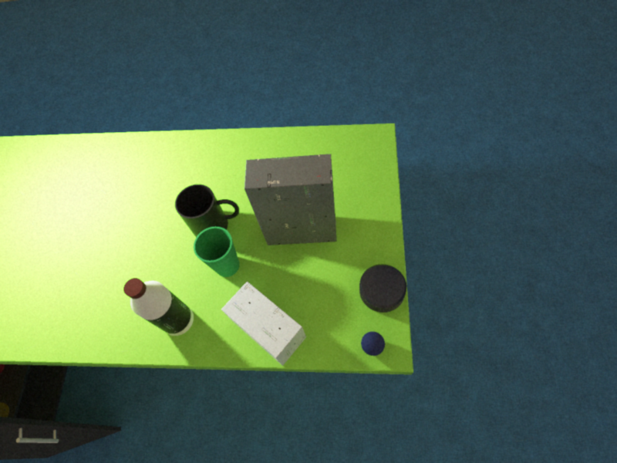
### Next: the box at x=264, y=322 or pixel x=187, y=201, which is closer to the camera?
the box at x=264, y=322

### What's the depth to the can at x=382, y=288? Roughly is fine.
~29 inches

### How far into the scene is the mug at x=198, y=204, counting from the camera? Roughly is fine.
~34 inches

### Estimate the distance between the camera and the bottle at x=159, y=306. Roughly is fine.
~26 inches

